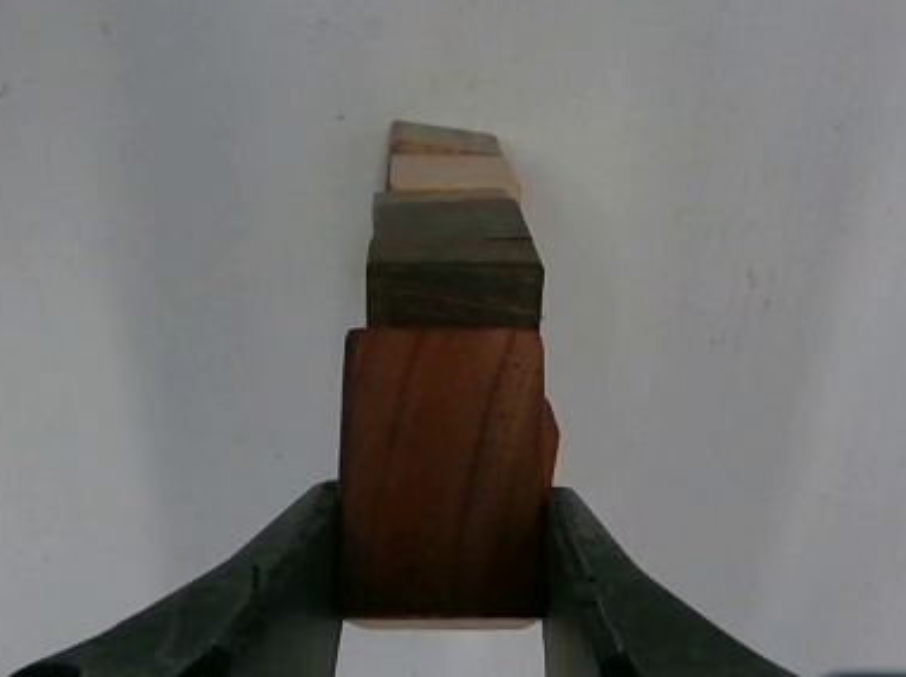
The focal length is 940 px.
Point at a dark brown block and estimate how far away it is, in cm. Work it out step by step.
Location: (455, 262)
Opposite edges: (369, 260), (540, 262)
Apparent size = √((540 - 369)² + (262 - 260)²) = 171 px
Actual size ≈ 2.9 cm
Distance = focal length × actual size / apparent size = 940 × 2.9 / 171 = 15.9 cm
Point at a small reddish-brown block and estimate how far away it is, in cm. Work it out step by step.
Location: (445, 438)
Opposite edges: (444, 331), (444, 616)
Apparent size = 616 - 331 = 285 px
Actual size ≈ 4.1 cm
Distance = focal length × actual size / apparent size = 940 × 4.1 / 285 = 13.5 cm
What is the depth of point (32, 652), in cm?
33.5
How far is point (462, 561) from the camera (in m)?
0.13
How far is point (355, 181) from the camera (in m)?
0.27
